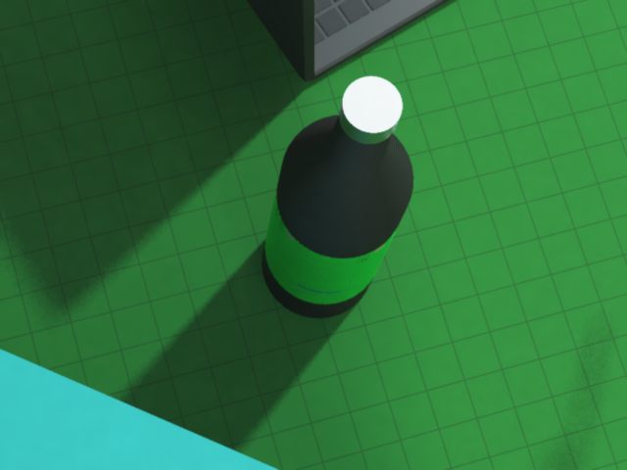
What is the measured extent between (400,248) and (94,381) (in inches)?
8.85

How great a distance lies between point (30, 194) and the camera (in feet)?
3.587

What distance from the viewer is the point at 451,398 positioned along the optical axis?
3.541ft

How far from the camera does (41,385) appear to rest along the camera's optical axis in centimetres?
73.0

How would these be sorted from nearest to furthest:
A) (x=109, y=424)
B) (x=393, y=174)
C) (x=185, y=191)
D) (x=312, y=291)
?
(x=109, y=424)
(x=393, y=174)
(x=312, y=291)
(x=185, y=191)

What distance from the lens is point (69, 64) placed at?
3.681ft

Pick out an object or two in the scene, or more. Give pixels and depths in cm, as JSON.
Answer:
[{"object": "bottle", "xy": [338, 204], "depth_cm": 88.6}]

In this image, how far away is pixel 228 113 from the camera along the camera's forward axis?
3.682 ft

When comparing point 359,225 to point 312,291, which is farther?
point 312,291

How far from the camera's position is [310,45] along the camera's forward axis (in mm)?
1058

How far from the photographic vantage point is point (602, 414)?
3.560ft

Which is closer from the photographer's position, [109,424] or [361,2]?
[109,424]

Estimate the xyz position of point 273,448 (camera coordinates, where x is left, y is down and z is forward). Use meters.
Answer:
(0.026, 0.140, 1.059)

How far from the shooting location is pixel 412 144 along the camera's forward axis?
112.8 centimetres

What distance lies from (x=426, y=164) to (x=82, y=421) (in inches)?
17.97

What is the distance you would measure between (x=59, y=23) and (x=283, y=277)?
257 mm

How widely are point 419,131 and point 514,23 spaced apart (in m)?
0.110

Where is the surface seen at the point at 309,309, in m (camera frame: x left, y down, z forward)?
(0.003, 0.049, 1.067)
